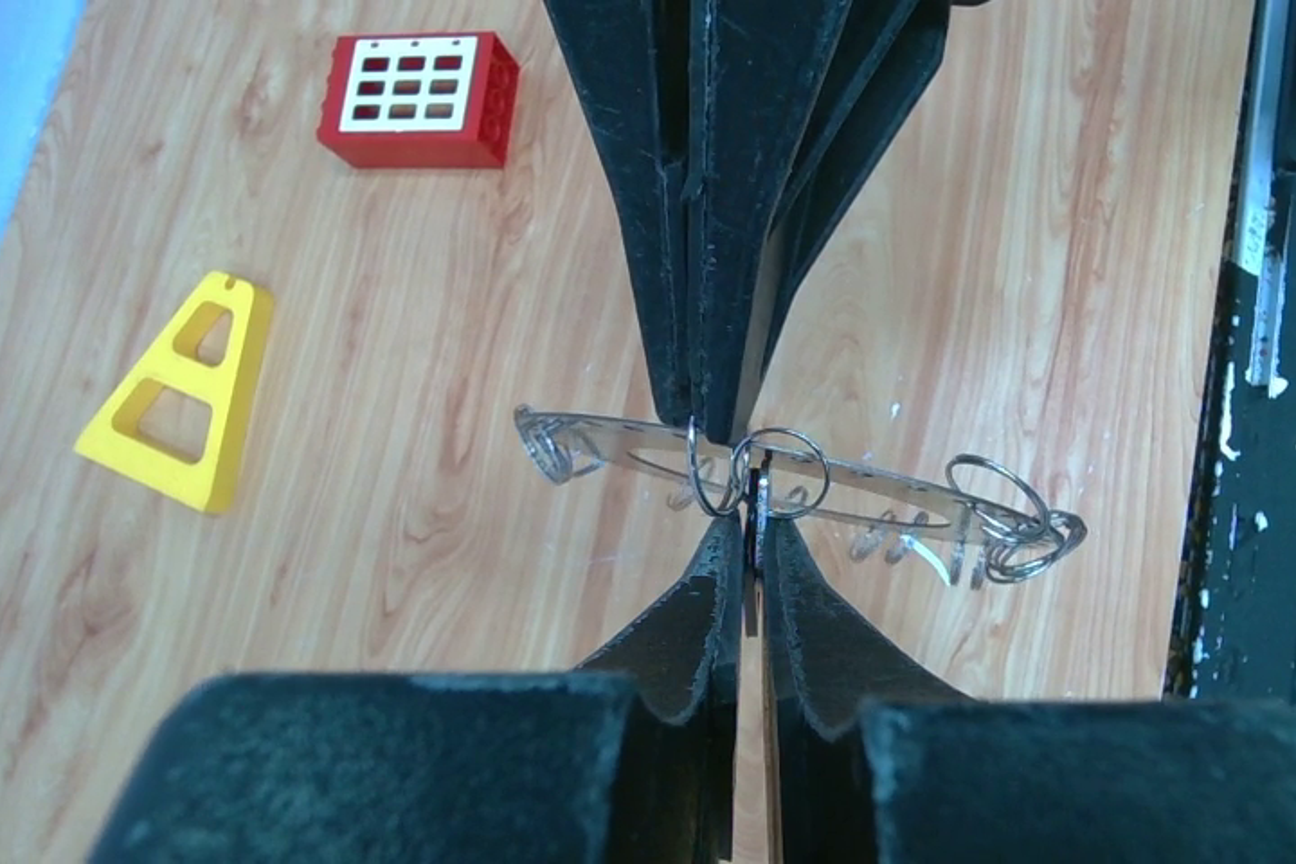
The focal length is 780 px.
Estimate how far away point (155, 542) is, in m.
0.433
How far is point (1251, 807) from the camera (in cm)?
3.1
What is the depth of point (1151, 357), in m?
0.365
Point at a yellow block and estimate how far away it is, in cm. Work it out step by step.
Pixel: (116, 445)
Edges: (147, 485), (244, 282)
Apparent span = sqrt((244 - 147)^2 + (485 - 282)^2) = 225 px
Actual span: about 12.3 cm
Distance = focal length * actual span / apparent span = 780 * 12.3 / 225 = 42.6 cm
